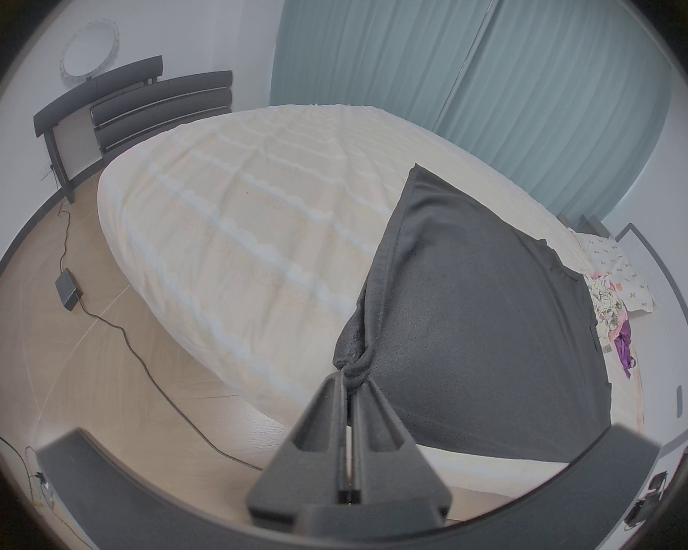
### how much behind the point at column 175, row 245 is the point at column 508, row 231
(in inches) A rough figure will do. Answer in a sentence.
It's 6 in farther away.

### If you measured straight from the point at column 213, row 401 to the point at column 508, row 231 with a ruler, what would you get? (in inches) A rough figure will do. Tell me briefly.
Roughly 30 in.

### Say whether the point at column 497, row 228 is located less than 5 in from the camera that shot this. (yes/no)
No

### How far does the camera sit from the point at column 213, row 401? (in inches) A rough figure will do. Tell me briefly.
Looks like 15 in.

### Which of these two is further from the camera: the point at column 365, row 207, the point at column 207, row 258? Answer in a sentence.
It would be the point at column 365, row 207.

